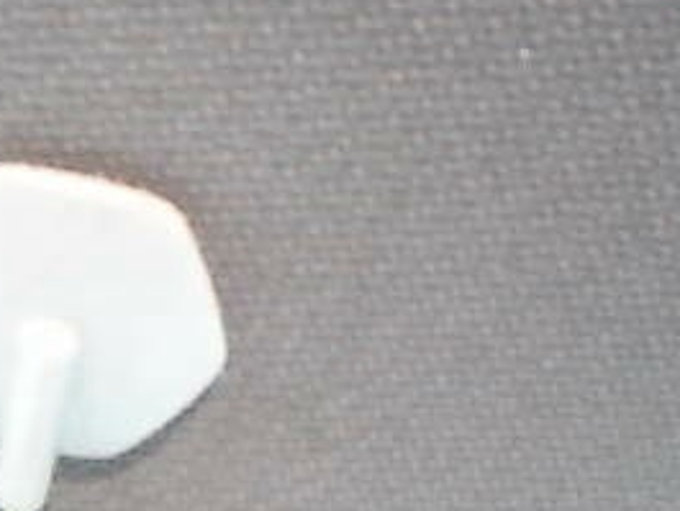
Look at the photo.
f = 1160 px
the grey-brown fabric panel at (578, 150) camera depth:
11 centimeters
point (609, 216) camera depth:
11 centimeters
the hook at (52, 311) camera depth:
11 centimeters
point (80, 132) camera depth:
10 centimeters
point (460, 453) camera depth:
12 centimeters
